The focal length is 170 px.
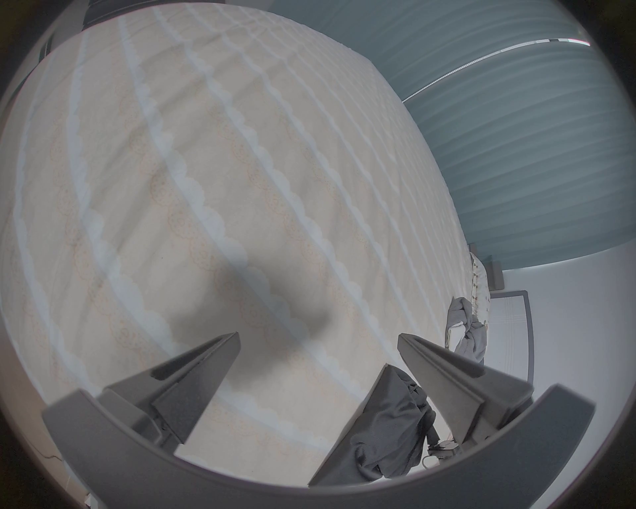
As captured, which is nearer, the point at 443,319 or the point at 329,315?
the point at 329,315

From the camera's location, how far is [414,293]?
291 millimetres

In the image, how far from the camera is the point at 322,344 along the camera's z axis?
6.14 inches

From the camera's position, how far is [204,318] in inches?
4.01

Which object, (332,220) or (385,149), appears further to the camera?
(385,149)

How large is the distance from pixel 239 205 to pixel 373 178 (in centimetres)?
22.5

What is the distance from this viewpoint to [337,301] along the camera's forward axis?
17.6cm

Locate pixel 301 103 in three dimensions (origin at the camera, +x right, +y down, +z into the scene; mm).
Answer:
(-21, -215, 195)

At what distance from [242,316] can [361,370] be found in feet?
0.521

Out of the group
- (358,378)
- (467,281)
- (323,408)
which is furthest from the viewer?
(467,281)

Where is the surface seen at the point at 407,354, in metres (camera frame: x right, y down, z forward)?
(0.049, 0.054, 0.079)

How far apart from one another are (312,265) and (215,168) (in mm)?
121

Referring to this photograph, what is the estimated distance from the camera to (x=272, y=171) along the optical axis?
0.153 m

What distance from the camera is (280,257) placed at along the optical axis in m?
0.146

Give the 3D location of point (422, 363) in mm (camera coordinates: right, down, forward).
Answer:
(49, 51, 64)

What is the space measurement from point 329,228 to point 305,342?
0.385 ft

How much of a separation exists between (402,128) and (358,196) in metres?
0.536

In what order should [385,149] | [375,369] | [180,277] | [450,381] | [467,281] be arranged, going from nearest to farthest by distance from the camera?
[450,381], [180,277], [375,369], [385,149], [467,281]

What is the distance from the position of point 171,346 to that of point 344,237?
18.9cm

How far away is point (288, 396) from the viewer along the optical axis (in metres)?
0.125

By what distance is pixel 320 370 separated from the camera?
0.150 metres

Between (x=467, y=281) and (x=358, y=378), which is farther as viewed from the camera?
(x=467, y=281)

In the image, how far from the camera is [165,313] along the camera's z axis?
0.086m
